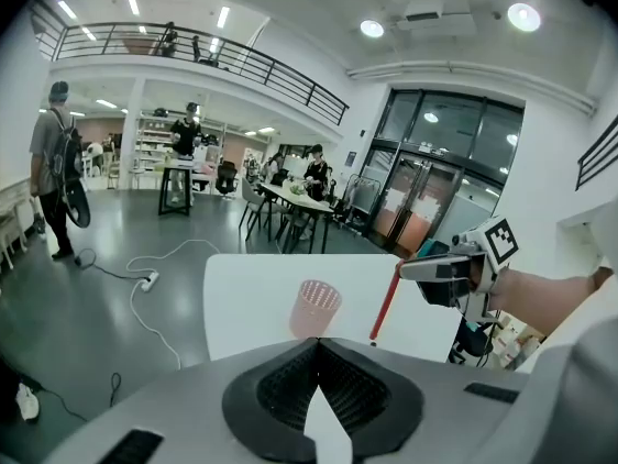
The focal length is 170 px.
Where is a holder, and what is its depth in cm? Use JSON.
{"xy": [316, 309], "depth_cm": 29.5}
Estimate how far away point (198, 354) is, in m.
0.792
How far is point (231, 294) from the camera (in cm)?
36.4
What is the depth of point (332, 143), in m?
4.705
